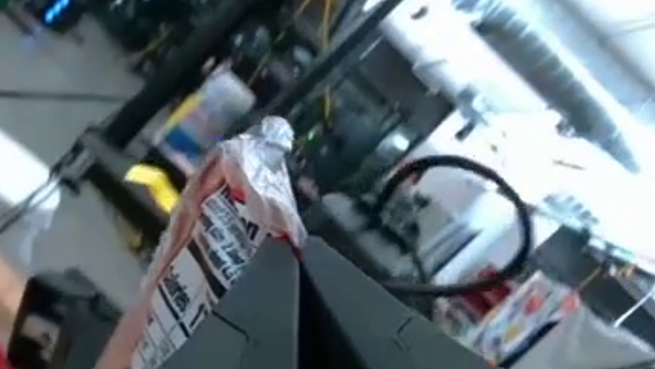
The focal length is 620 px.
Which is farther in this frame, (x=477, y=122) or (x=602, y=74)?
(x=477, y=122)

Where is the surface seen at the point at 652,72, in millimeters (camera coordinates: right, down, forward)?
(1998, -702, 4127)

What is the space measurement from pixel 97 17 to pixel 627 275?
4.56 meters

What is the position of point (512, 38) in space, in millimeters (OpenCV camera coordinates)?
(1216, -983, 4312)

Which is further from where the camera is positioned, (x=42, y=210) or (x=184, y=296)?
(x=42, y=210)

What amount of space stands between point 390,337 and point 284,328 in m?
0.01

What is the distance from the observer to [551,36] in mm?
4146

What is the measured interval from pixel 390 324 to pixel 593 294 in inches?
198.75

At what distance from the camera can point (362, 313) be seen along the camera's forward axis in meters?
0.08

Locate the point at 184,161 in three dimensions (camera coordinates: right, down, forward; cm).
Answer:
(-25.1, -4.0, 104.7)

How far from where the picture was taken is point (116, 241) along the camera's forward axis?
3.38 metres

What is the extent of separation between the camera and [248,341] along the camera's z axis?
0.07 m

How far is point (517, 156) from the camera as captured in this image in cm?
460.3

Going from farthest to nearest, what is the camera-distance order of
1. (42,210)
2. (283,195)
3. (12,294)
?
(42,210), (12,294), (283,195)

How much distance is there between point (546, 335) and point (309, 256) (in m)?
4.94

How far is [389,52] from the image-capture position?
450.4cm

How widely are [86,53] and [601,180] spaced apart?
4.11 metres

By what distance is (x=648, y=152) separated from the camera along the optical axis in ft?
13.96

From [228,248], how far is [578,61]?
14.420ft

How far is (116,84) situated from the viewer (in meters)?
5.04

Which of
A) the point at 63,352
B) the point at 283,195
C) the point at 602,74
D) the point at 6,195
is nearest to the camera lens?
the point at 283,195

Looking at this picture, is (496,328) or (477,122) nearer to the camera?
(477,122)

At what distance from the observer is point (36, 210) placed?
1.41 m
